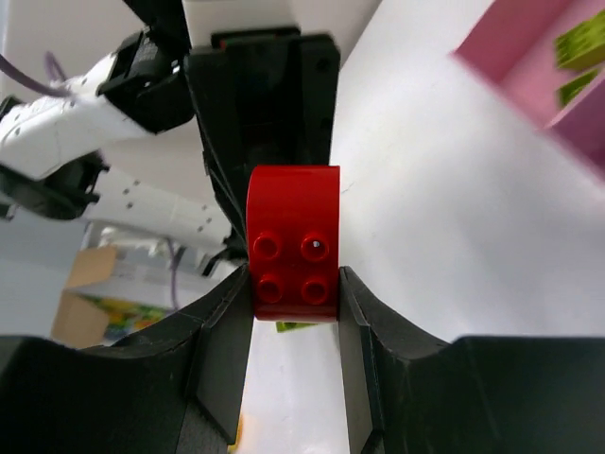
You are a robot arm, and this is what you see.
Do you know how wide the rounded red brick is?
3.1 cm wide.
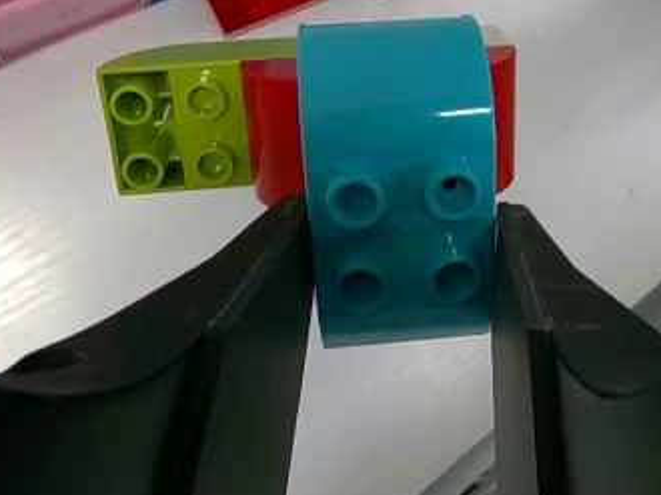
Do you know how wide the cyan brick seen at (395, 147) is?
3.1 cm wide.
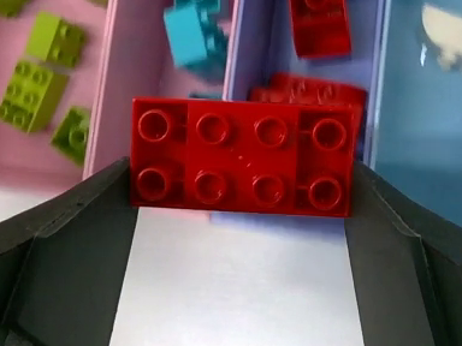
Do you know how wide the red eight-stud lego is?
3.1 cm wide.
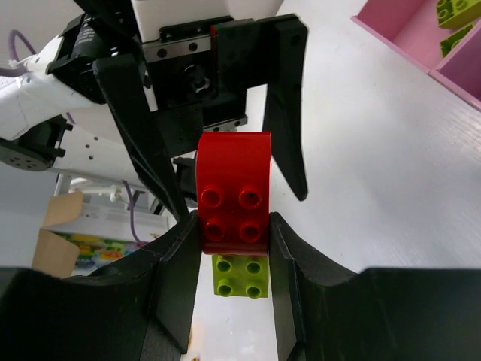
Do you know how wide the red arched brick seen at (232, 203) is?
3.1 cm wide.
